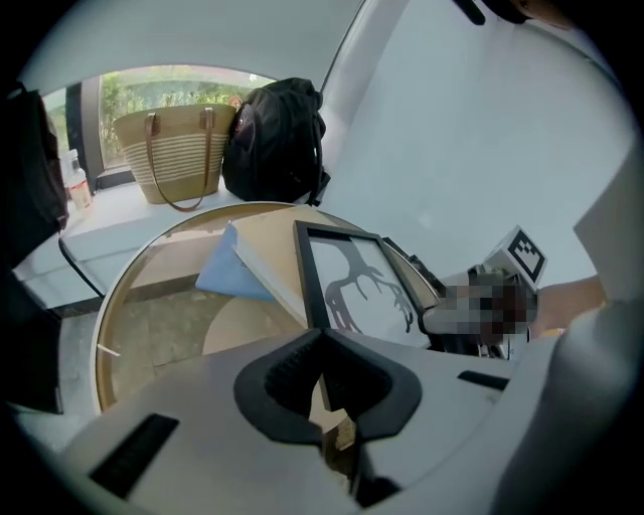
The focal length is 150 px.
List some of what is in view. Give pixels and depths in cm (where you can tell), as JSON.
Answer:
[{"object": "black backpack", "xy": [274, 141], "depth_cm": 27.4}, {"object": "straw bag", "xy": [171, 150]}]

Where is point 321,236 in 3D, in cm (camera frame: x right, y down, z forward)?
(0.0, -2.5, 20.1)

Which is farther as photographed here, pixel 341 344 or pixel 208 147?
pixel 208 147

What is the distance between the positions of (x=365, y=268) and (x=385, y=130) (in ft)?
2.176

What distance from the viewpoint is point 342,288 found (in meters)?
0.156

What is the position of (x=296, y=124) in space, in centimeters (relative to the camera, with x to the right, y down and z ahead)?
(-5.2, -27.5, 25.8)

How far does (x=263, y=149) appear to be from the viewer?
284 mm

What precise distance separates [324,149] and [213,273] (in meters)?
0.615

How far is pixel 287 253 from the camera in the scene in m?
0.188

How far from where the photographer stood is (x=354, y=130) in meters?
0.448

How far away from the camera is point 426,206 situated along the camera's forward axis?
0.724 m

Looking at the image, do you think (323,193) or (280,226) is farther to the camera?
(323,193)

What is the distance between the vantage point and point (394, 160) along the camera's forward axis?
2.144 feet

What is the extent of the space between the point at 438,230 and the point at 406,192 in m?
0.273

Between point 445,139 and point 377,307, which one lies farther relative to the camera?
point 445,139

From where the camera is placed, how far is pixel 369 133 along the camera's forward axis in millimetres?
484

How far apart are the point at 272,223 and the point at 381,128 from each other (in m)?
0.632

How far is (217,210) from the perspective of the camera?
0.295 metres
